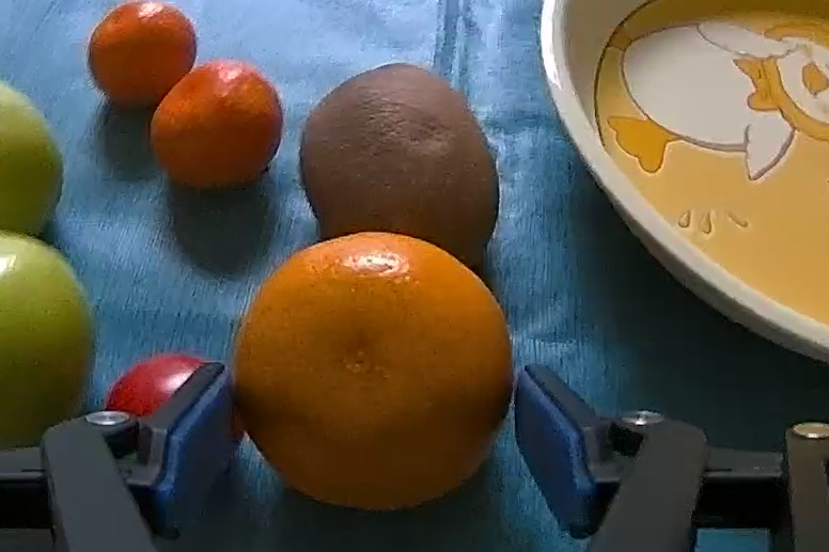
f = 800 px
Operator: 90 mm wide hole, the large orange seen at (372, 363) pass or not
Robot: Yes
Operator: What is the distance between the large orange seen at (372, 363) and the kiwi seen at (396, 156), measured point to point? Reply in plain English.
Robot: distance from the large orange seen at (372, 363) to the kiwi seen at (396, 156) is roughly 81 mm
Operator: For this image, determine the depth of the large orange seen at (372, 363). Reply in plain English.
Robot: In this image, the depth of the large orange seen at (372, 363) is roughly 128 mm.
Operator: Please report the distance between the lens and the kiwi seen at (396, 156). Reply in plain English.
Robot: The depth of the kiwi seen at (396, 156) is 200 mm.
